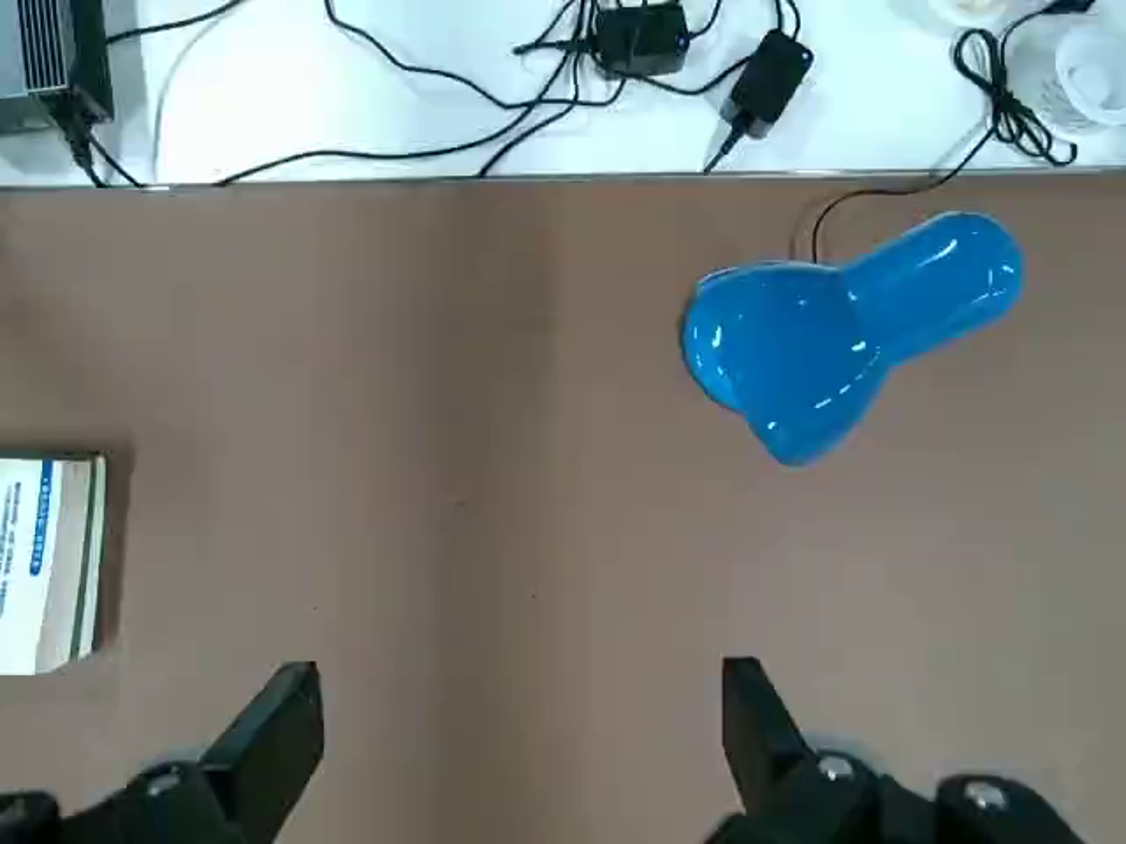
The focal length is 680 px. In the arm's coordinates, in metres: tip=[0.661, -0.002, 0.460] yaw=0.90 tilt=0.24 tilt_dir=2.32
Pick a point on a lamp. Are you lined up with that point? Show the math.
Lamp: at (792, 343)
Going straight down, the gripper lands at: (539, 550)
Error right in the image ≈ 0.116 m
Error up in the image ≈ 0.108 m
Image right, in the arm's axes = (cos(yaw), sin(yaw)) = (cos(0.90), sin(0.90)) = (0.622, 0.783)
Image up, in the arm's axes = (-sin(yaw), cos(yaw)) = (-0.783, 0.622)
Move = error right × image right + error up × image up = 0.116 × (0.622, 0.783) + 0.108 × (-0.783, 0.622) = (-0.012, 0.158) m
Target = tip + move = (0.661, -0.002) + (-0.012, 0.158) = (0.649, 0.156) m
Length of the move = √((-0.012)² + 0.158²) = 0.158 m
Lined up (within 0.02 m)? 0.158 ≥ 0.02, so no
